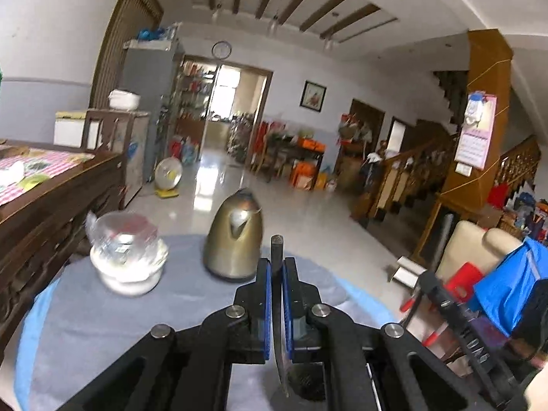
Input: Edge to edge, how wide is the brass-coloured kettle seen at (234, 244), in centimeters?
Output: 13.2
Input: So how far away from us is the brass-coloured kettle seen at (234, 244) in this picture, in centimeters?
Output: 55.5
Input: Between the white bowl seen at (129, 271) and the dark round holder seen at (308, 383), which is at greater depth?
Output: white bowl
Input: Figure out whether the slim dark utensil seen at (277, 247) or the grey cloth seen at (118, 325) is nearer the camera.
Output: slim dark utensil
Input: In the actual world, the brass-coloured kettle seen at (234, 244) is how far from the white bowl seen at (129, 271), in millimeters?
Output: 252
